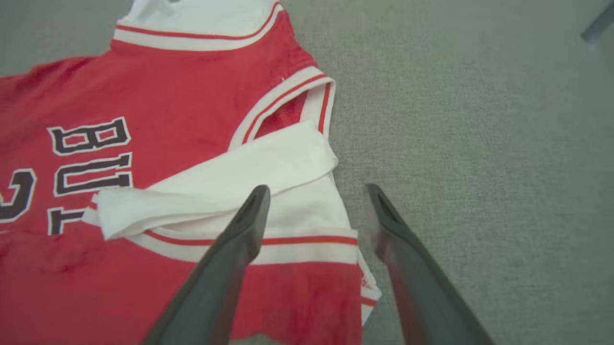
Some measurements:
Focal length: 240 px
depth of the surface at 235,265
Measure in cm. about 7.1 centimetres
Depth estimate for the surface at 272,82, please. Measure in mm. about 171 millimetres
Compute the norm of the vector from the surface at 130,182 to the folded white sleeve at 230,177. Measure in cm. about 7.0 centimetres
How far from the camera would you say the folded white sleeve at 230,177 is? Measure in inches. about 5.6 inches
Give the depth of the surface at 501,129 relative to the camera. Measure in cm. about 16.3 centimetres
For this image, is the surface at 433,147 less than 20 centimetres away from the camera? yes
